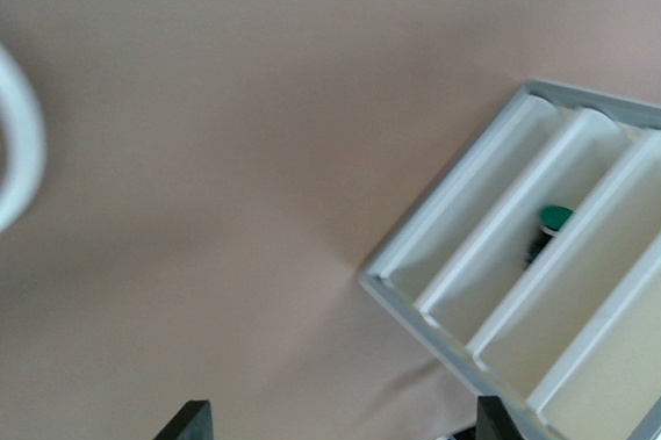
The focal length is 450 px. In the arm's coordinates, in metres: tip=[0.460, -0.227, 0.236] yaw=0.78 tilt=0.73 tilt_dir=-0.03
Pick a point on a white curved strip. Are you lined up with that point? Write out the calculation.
White curved strip: pixel (18, 142)
Spot straight below the gripper: (188, 170)
Offset right in the image ≈ -0.090 m
Offset up in the image ≈ 0.048 m
Image right, in the arm's axes = (cos(yaw), sin(yaw)) = (cos(0.78), sin(0.78)) = (0.711, 0.703)
Image up, in the arm's axes = (-sin(yaw), cos(yaw)) = (-0.703, 0.711)
Move = offset right * image right + offset up * image up = -0.090 * (0.711, 0.703) + 0.048 * (-0.703, 0.711) = (-0.098, -0.029) m
New position = tip + move = (0.460, -0.227) + (-0.098, -0.029) = (0.362, -0.256) m
Length of the move = sqrt((-0.098)^2 + (-0.029)^2) = 0.102 m
Lined up (within 0.02 m)? 0.102 >= 0.02, so no
